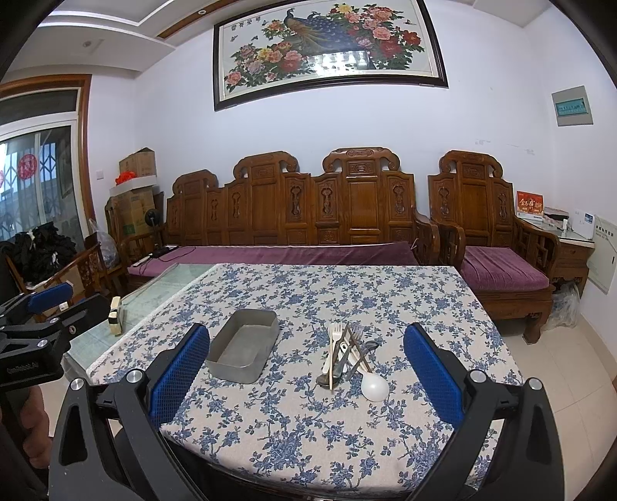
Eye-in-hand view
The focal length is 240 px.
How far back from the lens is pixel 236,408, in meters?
0.374
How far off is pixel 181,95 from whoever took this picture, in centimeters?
159.5
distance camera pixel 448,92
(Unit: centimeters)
112.8
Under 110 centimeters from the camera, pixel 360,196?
No
